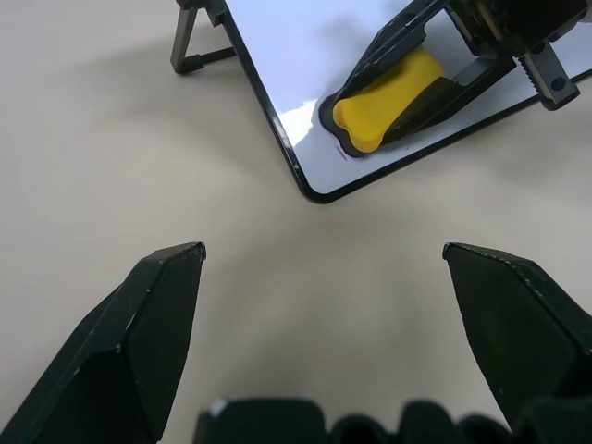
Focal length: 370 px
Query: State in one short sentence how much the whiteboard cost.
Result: The photo can't tell me what the whiteboard cost.
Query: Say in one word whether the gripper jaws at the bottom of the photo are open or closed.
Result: Open
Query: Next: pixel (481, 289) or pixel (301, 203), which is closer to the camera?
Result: Pixel (481, 289)
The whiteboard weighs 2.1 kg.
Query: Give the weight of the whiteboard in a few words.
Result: 2.1 kg
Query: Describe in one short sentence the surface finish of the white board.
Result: The board has a smooth, glossy surface that reflects light.
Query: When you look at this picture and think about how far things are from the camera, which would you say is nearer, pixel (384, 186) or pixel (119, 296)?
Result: Pixel (119, 296)
